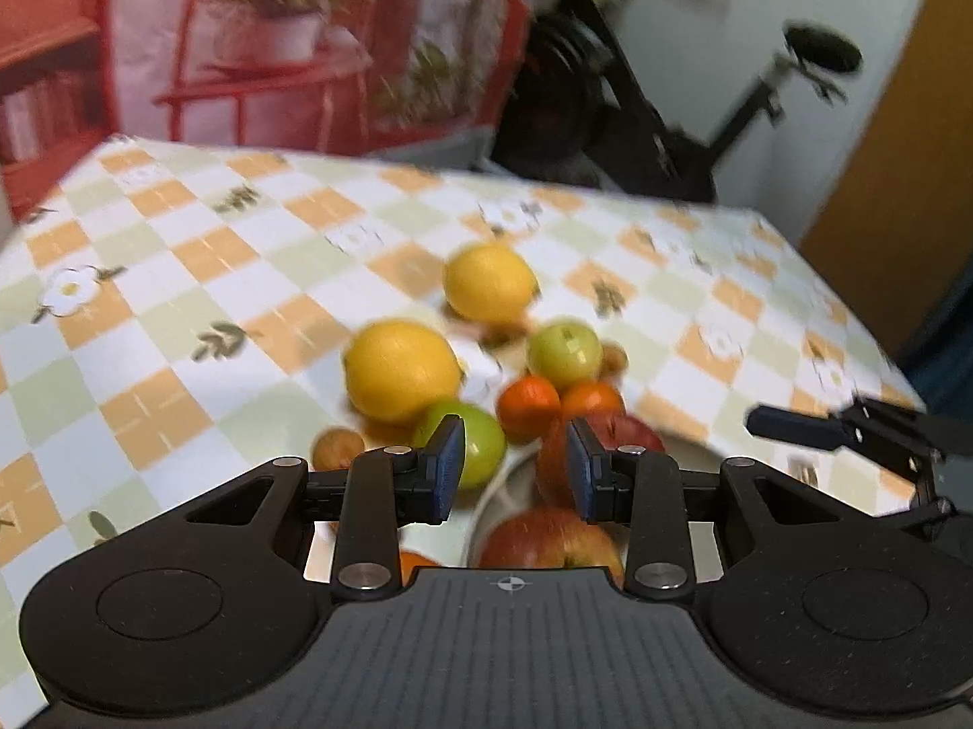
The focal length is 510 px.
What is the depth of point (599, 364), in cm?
31.9
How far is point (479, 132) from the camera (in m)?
1.384
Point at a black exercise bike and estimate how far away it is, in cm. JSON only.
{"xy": [561, 132], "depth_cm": 141.1}
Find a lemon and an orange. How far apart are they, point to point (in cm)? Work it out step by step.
Lemon: pixel (400, 366), depth ≈ 25.2 cm
Orange: pixel (591, 396), depth ≈ 29.1 cm
Offset across the image ≈ 10.5 cm
Depth offset = 29.1 - 25.2 = 3.9 cm
Straight-line distance = √(offset across the image² + depth offset²) = √(10.5² + 3.9²) = 11.2 cm
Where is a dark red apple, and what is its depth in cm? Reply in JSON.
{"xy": [542, 536], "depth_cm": 18.4}
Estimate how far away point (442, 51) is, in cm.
106.9
